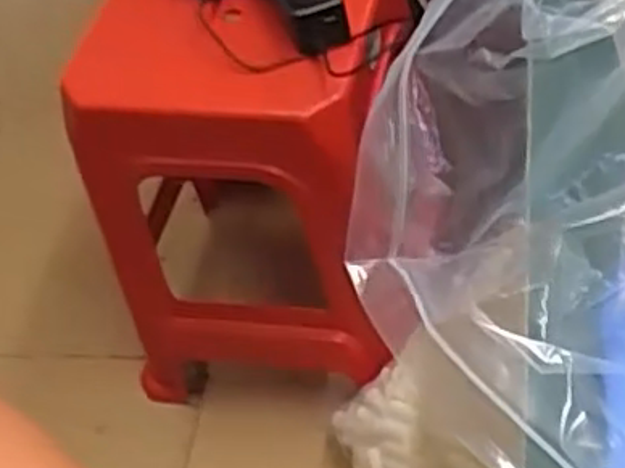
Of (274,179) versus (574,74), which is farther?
(274,179)

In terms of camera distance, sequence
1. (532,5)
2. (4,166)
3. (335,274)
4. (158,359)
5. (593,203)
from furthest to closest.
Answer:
(4,166), (158,359), (335,274), (593,203), (532,5)

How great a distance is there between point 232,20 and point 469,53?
755 mm

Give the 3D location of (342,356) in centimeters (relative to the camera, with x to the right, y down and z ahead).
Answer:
(3.7, 14.4, 114.8)

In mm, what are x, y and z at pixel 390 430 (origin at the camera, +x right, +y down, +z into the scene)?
(86, 213, 1045)

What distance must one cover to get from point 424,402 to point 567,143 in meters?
0.691

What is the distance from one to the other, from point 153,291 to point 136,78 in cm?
27.0

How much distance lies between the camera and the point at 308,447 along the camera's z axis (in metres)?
1.258

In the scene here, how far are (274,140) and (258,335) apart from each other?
0.966 feet

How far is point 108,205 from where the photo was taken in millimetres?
1103

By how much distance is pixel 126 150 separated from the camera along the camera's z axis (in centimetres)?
101.4

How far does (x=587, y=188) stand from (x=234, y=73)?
666mm

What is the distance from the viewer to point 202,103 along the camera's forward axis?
0.982m

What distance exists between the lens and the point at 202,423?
1319 mm

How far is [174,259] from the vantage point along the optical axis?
1593 mm

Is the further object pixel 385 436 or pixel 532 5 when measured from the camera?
pixel 385 436

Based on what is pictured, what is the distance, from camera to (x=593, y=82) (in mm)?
344

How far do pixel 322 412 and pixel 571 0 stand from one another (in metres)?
0.995

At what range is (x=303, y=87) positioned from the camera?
0.956 metres

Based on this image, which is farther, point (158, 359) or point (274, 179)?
point (158, 359)

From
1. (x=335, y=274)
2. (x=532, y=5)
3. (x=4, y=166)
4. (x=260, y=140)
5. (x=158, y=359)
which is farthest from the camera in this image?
(x=4, y=166)

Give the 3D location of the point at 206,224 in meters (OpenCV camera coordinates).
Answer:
(-0.156, -0.014, 1.547)

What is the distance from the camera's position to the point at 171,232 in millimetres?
1613
